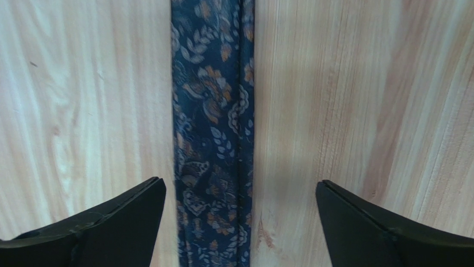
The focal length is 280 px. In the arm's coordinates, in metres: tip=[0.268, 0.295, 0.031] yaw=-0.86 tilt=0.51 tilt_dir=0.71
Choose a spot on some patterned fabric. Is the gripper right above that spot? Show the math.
Patterned fabric: at (212, 23)
Spot straight below the gripper: (239, 175)
Offset right in the picture ≈ -0.012 m
Offset up in the picture ≈ 0.081 m
Picture right, in the arm's axes = (cos(yaw), sin(yaw)) = (cos(-0.86), sin(-0.86)) = (0.652, -0.758)
Picture up, in the arm's axes = (-sin(yaw), cos(yaw)) = (0.758, 0.652)
Move = offset right × picture right + offset up × picture up = -0.012 × (0.652, -0.758) + 0.081 × (0.758, 0.652) = (0.054, 0.062) m
New position = tip + move = (0.268, 0.295) + (0.054, 0.062) = (0.322, 0.357) m
Length of the move = √(0.054² + 0.062²) = 0.082 m
Lined up (within 0.02 m)? 0.082 ≥ 0.02, so no
